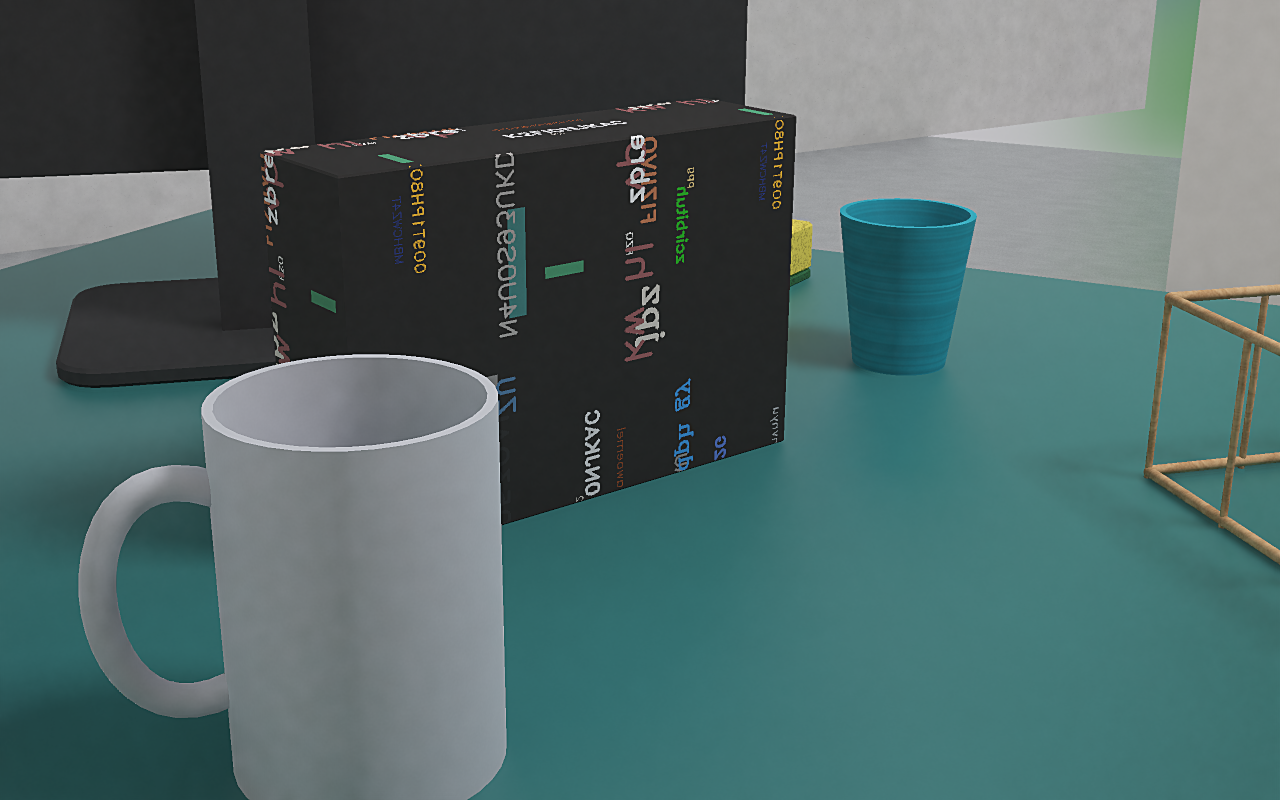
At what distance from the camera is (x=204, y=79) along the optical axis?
80.9 cm

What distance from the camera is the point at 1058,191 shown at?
14.547 ft

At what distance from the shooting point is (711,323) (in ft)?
2.233

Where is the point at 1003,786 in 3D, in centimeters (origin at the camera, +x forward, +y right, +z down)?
(46.4, 10.6, 11.3)

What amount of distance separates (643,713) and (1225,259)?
10.241 feet

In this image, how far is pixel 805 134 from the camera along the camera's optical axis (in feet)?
16.263

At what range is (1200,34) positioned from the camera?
3235 mm

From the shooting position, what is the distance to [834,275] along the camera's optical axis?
1.009 meters

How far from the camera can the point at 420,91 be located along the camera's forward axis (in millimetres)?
865

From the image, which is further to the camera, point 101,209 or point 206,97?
point 101,209

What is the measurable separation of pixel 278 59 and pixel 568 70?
0.526 ft

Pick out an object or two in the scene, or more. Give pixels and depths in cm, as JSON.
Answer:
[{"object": "cup", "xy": [904, 280], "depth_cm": 79.7}, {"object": "mug", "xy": [337, 579], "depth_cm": 41.6}]

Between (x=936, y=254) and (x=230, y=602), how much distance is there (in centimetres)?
46.0

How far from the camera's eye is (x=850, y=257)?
813 millimetres

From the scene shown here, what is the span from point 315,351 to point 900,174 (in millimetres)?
4198

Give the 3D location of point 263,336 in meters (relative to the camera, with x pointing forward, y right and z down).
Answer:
(0.844, -0.200, -0.034)

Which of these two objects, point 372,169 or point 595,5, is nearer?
point 372,169

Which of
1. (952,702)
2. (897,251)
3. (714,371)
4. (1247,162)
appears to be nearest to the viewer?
(952,702)
